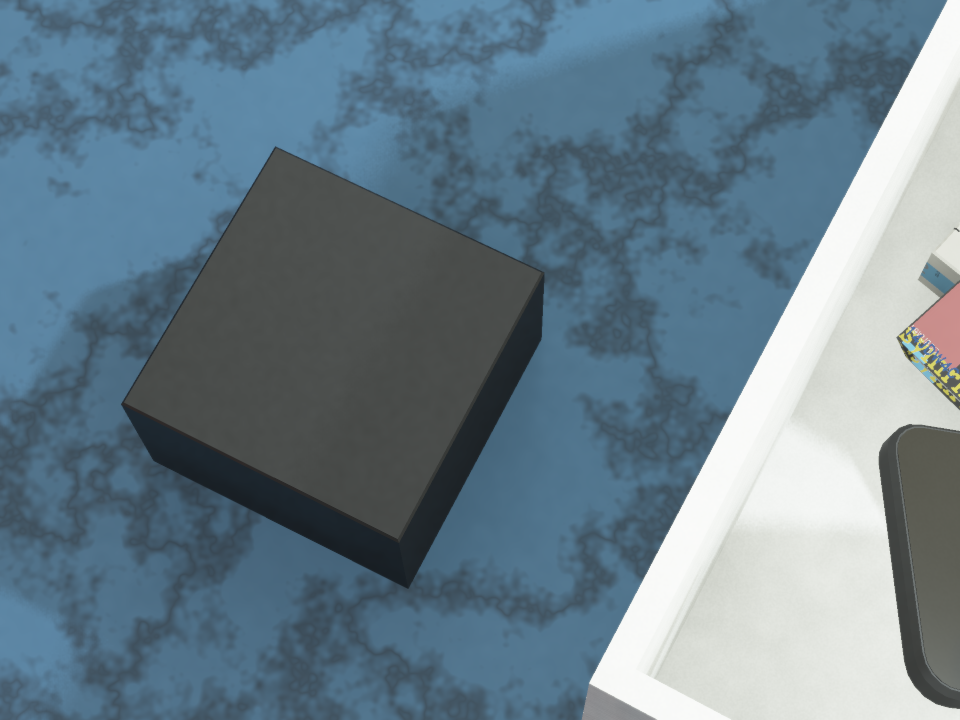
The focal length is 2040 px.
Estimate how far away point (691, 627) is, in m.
0.683
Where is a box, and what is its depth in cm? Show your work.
Pixel: (339, 365)
Edges: (259, 513), (412, 210)
Size in pixels = √((412 − 259)² + (513 − 210)²) = 339 px
Physical size ≈ 11.6 cm
Depth = focal length × physical size / size in pixels = 2040 × 11.6 / 339 = 69.8 cm
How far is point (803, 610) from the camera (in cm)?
68.5
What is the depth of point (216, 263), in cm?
66.2
